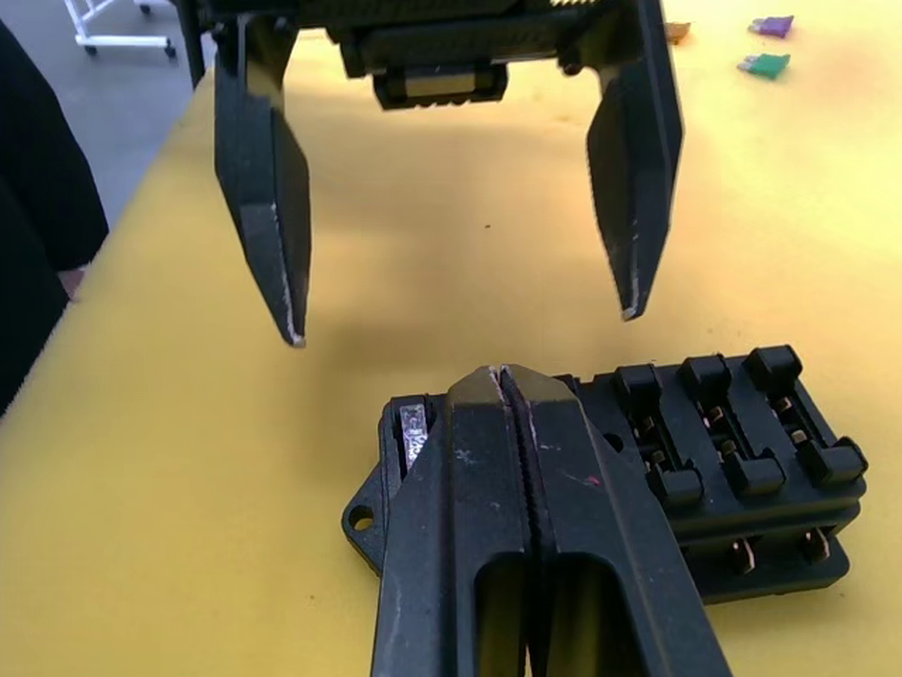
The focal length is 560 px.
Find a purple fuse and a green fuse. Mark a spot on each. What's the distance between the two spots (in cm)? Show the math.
Purple fuse: at (775, 27), depth ≈ 26.4 cm
Green fuse: at (758, 64), depth ≈ 24.4 cm
Difference across the image ≈ 3.3 cm
Depth difference = 26.4 − 24.4 = 2.0 cm
Straight-line distance = √(difference across the image² + depth difference²) = √(3.3² + 2.0²) = 3.9 cm
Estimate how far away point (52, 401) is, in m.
0.14
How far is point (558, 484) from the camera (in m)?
0.06
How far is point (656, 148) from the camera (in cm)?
11.5
